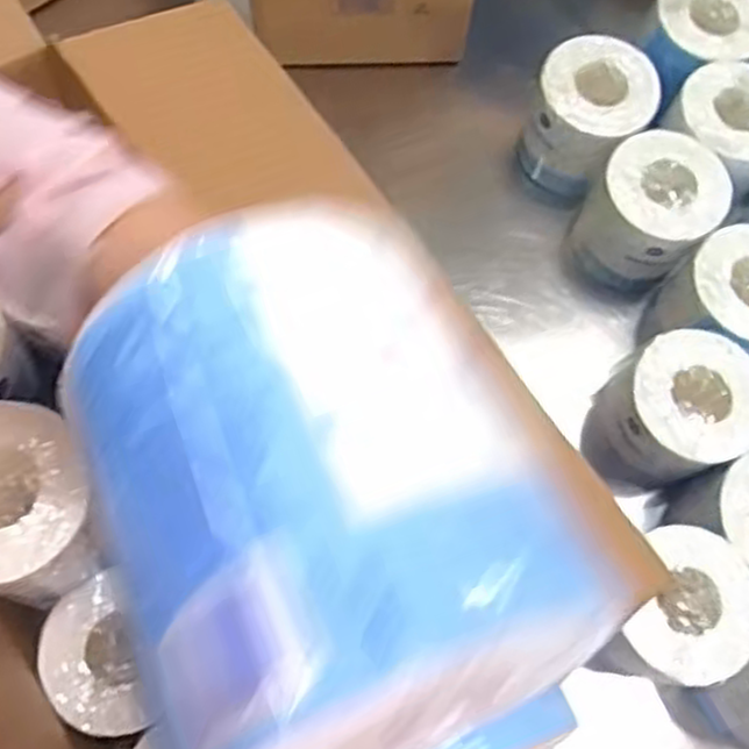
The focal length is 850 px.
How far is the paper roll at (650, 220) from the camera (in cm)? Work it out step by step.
Endpoints: (695, 140), (608, 287)
Real size: about 14.9 cm
Apparent size = sqrt((695 - 608)^2 + (287 - 140)^2) = 171 px
Distance = focal length * real size / apparent size = 850 * 14.9 / 171 = 74.1 cm
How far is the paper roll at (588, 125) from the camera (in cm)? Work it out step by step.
Endpoints: (642, 52), (525, 174)
Real size: about 15.4 cm
Apparent size = sqrt((642 - 525)^2 + (174 - 52)^2) = 169 px
Distance = focal length * real size / apparent size = 850 * 15.4 / 169 = 77.5 cm
